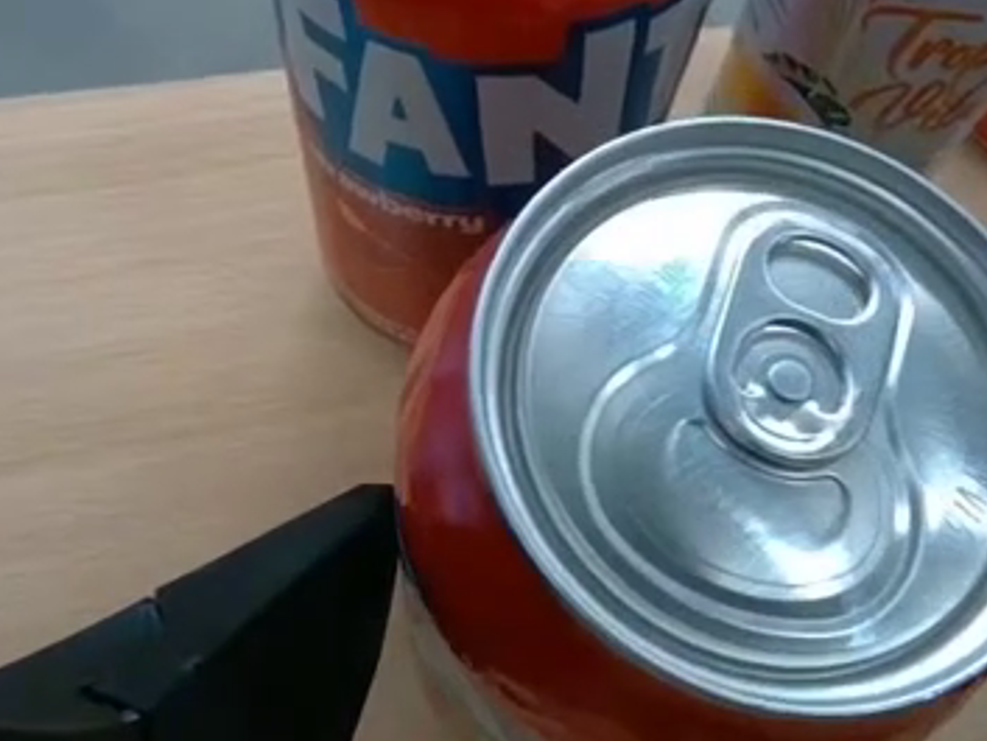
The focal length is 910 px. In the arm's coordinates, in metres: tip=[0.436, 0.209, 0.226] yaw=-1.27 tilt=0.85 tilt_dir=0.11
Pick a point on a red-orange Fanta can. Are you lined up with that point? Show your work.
Red-orange Fanta can: at (733, 462)
Where the gripper would land if lowered vertically: (697, 526)
Gap right in the image: about -0.008 m (measured parallel to the ground, though from here the point appears right of the landing spot)
Gap up in the image: about -0.007 m (measured parallel to the ground, though from here the point appears above the landing spot)
Image right, in the arm's axes = (cos(yaw), sin(yaw)) = (cos(-1.27), sin(-1.27)) = (0.296, -0.955)
Image up, in the arm's axes = (-sin(yaw), cos(yaw)) = (0.955, 0.296)
Move = gap right * image right + gap up * image up = -0.008 * (0.296, -0.955) + (-0.007) * (0.955, 0.296) = (-0.009, 0.006) m
Target = tip + move = (0.436, 0.209) + (-0.009, 0.006) = (0.427, 0.215) m
Distance to move = sqrt((-0.009)^2 + 0.006^2) = 0.011 m
Lined up (within 0.02 m)? 0.011 < 0.02, so yes
